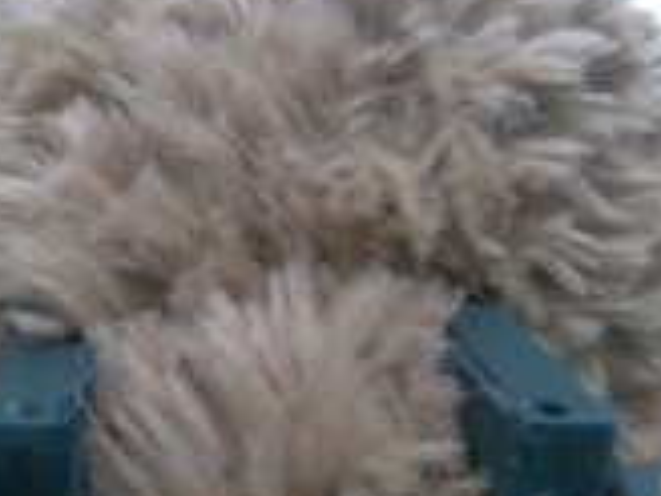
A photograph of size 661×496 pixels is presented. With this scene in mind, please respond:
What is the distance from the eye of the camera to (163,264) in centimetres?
8.2

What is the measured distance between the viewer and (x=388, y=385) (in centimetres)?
8.2

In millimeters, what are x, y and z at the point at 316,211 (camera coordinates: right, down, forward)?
(-2, -3, 85)

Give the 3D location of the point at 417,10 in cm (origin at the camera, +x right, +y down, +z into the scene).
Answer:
(0.8, -2.4, 9.1)

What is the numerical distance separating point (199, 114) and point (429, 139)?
0.88 inches

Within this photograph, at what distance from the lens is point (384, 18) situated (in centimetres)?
9.1

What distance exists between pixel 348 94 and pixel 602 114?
0.082ft

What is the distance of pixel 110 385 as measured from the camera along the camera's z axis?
0.078 m

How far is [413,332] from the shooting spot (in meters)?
0.084

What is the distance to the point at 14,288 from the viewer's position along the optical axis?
8.1 cm

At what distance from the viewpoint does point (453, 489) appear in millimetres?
77

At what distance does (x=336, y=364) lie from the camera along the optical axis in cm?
8.0

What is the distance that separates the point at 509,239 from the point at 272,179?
0.079 feet

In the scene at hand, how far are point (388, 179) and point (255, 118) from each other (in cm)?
1.4

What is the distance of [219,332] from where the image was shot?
0.079 meters

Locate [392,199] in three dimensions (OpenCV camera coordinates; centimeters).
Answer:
(0.6, -0.4, 8.6)
